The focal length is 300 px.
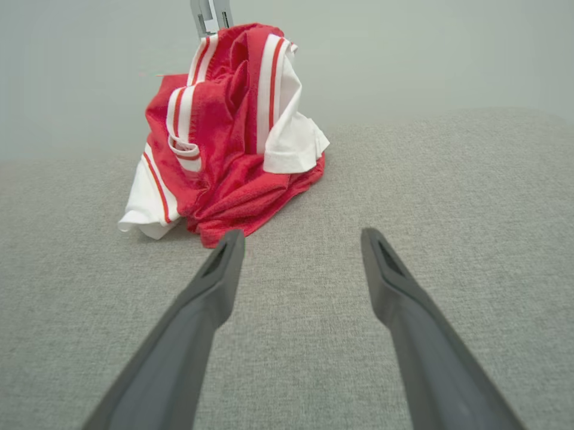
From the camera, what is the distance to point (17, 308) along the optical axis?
0.695 ft

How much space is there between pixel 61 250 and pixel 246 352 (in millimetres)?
196

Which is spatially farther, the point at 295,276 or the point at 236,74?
the point at 236,74

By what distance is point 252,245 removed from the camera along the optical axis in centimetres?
23.0

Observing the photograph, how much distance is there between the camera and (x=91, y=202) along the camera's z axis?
12.18 inches

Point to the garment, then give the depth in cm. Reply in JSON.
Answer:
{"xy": [232, 137], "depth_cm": 24.3}

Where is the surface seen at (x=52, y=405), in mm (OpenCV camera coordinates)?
(-133, 108, 163)

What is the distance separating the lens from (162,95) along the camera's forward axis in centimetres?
25.7

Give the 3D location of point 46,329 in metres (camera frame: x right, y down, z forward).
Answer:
(-0.162, 0.077, 0.196)

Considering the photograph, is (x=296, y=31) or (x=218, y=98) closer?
(x=218, y=98)

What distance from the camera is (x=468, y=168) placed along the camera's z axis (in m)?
0.28

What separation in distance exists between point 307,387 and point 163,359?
11.8cm

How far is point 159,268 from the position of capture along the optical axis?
22.2cm

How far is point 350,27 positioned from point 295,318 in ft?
2.09

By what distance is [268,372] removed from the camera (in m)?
0.16

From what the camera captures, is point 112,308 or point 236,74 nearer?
point 112,308

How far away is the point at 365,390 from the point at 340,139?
27.9 centimetres

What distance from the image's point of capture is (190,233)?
0.816 ft
